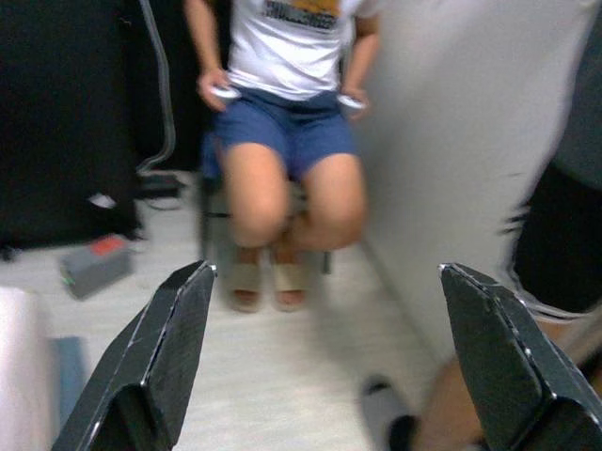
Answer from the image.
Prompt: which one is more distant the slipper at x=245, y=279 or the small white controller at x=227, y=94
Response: The slipper

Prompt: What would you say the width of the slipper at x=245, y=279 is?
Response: 8.5 centimeters

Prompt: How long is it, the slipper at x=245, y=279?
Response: 13.9 centimeters

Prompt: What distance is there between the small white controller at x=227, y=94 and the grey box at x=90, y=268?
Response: 56.4 centimeters

